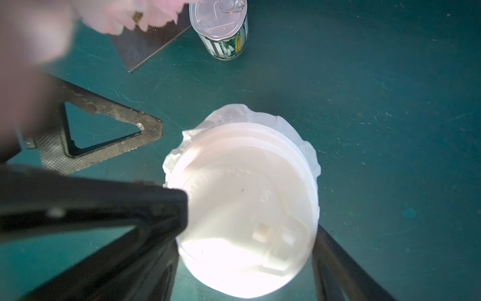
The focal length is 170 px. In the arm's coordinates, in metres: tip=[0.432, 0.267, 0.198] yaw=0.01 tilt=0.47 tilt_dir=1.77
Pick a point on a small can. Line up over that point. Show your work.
Small can: at (218, 17)
Where the gripper would land: (241, 240)
Error right in the image ≈ -0.043 m
Error up in the image ≈ 0.204 m
Image right, in the arm's axes = (cos(yaw), sin(yaw)) = (cos(0.01), sin(0.01)) = (1.000, 0.010)
Image up, in the arm's axes = (-sin(yaw), cos(yaw)) = (-0.010, 1.000)
Move = error right × image right + error up × image up = -0.043 × (1.000, 0.010) + 0.204 × (-0.010, 1.000) = (-0.045, 0.204) m
Target = tip + move = (0.432, 0.267) + (-0.045, 0.204) = (0.387, 0.471) m
Distance to move = √((-0.045)² + 0.204²) = 0.209 m
Lined up to begin with (within 0.02 m)? 0.209 ≥ 0.02, so no
